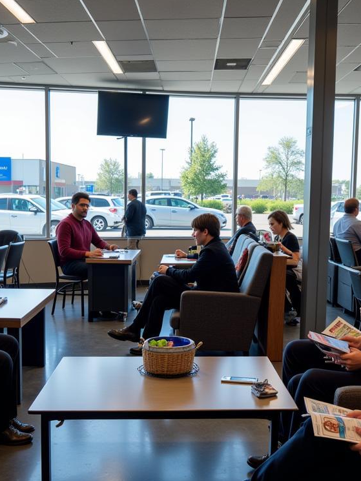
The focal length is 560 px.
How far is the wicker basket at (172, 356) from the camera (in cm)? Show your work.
Edge pixels: (141, 350), (196, 350)
Real size ≈ 27.8 cm
Size in pixels = 196 − 141 = 55 px
Distance = focal length × real size ÷ size in pixels = 560 × 27.8 ÷ 55 = 283.1 cm
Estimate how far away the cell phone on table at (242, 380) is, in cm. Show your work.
Edge pixels: (221, 379), (258, 381)
Real size ≈ 18.4 cm
Size in pixels = √((258 − 221)² + (381 − 379)²) = 37 px
Distance = focal length × real size ÷ size in pixels = 560 × 18.4 ÷ 37 = 278.5 cm
